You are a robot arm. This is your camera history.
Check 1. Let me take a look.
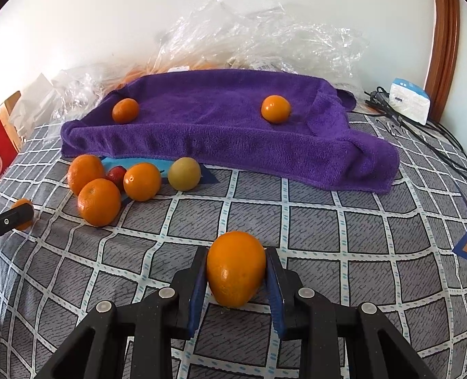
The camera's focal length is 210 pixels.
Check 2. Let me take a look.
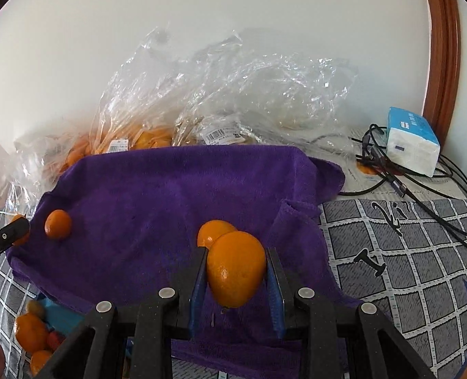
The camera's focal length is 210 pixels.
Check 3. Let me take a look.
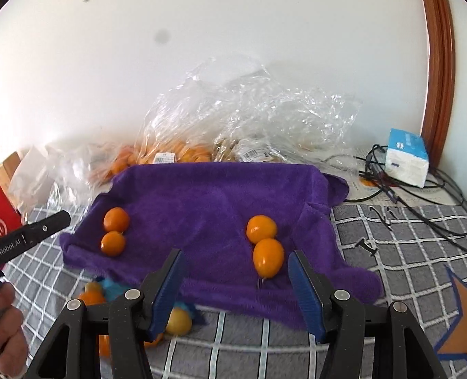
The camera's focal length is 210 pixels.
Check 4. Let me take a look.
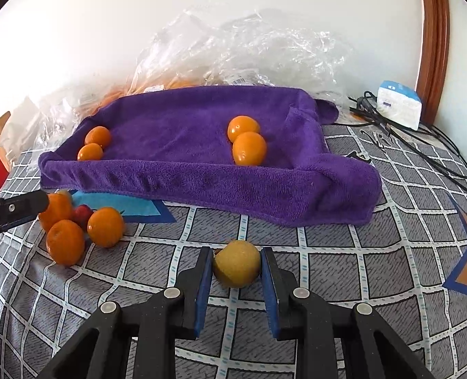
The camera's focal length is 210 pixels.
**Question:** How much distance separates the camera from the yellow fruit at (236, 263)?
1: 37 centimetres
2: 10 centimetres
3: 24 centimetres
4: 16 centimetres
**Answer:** 2: 10 centimetres

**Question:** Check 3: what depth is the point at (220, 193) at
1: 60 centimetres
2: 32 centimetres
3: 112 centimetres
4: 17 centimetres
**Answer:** 2: 32 centimetres

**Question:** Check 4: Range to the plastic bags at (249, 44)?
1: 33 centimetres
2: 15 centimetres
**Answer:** 1: 33 centimetres

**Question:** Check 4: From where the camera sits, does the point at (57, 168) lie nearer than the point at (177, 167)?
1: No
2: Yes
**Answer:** 1: No

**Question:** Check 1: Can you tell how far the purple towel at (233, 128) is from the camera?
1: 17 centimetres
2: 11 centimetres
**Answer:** 1: 17 centimetres

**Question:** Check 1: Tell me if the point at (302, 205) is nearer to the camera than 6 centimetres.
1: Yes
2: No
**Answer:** 2: No

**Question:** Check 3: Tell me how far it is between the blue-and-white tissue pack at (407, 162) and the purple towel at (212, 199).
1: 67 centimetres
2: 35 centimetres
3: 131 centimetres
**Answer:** 2: 35 centimetres

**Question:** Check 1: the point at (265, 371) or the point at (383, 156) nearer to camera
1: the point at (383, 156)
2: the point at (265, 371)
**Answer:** 2: the point at (265, 371)

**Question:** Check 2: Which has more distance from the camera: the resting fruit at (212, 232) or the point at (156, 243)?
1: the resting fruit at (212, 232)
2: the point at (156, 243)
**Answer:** 2: the point at (156, 243)

